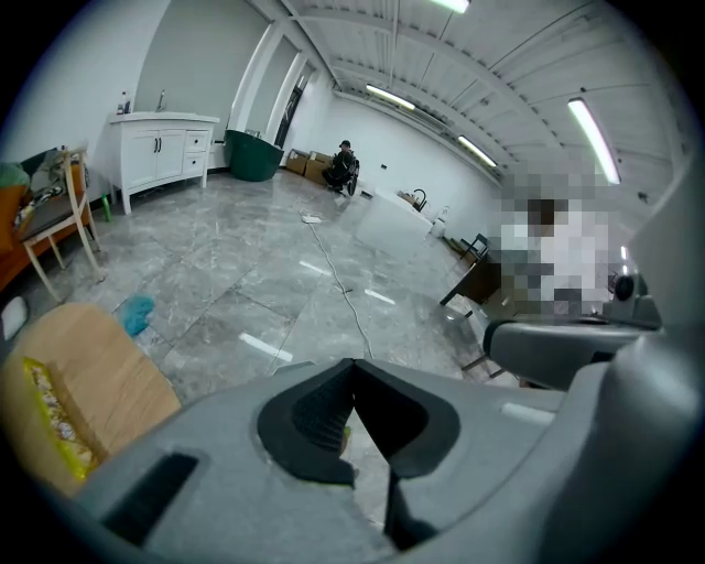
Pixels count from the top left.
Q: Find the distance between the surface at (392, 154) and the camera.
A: 4.13 meters
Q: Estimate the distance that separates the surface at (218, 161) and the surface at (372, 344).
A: 3.08 meters
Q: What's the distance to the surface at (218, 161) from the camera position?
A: 1.77 meters
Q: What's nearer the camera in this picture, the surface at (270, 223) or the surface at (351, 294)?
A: The surface at (351, 294)
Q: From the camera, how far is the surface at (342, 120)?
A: 3.74 meters
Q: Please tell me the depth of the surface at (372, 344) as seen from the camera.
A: 0.91 meters
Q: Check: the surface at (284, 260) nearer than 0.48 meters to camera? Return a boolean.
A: False
